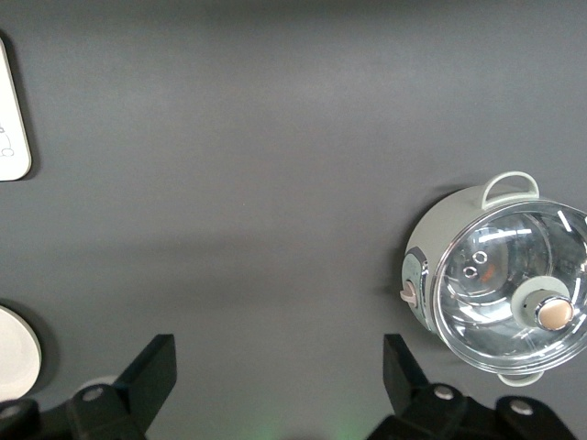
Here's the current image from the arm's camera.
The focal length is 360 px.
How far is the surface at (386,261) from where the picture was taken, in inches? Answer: About 23.2 in.
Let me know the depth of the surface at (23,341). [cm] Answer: About 60.1 cm.
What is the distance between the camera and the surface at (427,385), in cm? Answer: About 11.4 cm.
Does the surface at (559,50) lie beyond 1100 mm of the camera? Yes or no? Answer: No.
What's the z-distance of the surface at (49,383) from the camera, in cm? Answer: About 63.4 cm.
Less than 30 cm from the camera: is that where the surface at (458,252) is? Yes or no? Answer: No.
